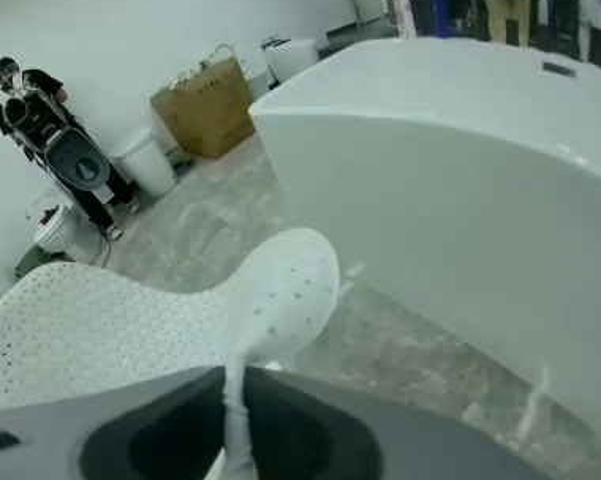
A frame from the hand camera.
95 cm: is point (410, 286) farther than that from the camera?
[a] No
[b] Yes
[a]
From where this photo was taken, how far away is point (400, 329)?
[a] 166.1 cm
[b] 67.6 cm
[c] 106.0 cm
[b]
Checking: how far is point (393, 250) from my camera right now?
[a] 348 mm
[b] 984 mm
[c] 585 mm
[c]
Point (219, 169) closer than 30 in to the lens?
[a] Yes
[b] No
[b]
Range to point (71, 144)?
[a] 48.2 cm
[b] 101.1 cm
[b]
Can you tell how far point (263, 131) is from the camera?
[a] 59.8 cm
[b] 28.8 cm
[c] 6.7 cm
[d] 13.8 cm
[a]
